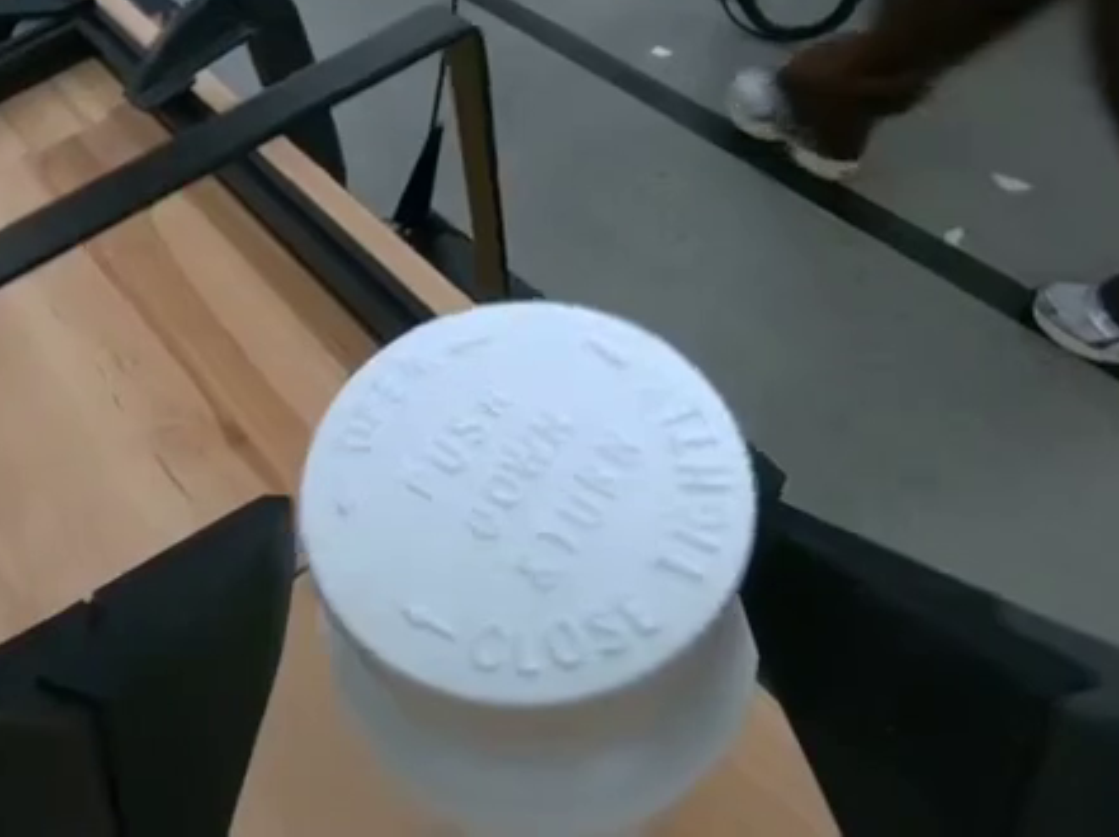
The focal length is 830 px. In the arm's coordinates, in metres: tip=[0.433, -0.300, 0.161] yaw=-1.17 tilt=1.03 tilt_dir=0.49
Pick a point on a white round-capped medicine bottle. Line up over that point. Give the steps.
White round-capped medicine bottle: at (529, 546)
Going straight down, the gripper lands at: (521, 528)
Gap right in the image: about 0.002 m
Gap up in the image: about -0.012 m
Image right, in the arm's axes = (cos(yaw), sin(yaw)) = (cos(-1.17), sin(-1.17)) = (0.390, -0.921)
Image up, in the arm's axes = (-sin(yaw), cos(yaw)) = (0.921, 0.390)
Move = gap right * image right + gap up * image up = 0.002 * (0.390, -0.921) + (-0.012) * (0.921, 0.390) = (-0.010, -0.007) m
Goal = tip + move = (0.433, -0.300) + (-0.010, -0.007) = (0.423, -0.307) m
Length of the move = sqrt((-0.010)^2 + (-0.007)^2) = 0.012 m
Lined up before moving (within 0.02 m)? 0.012 < 0.02, so yes
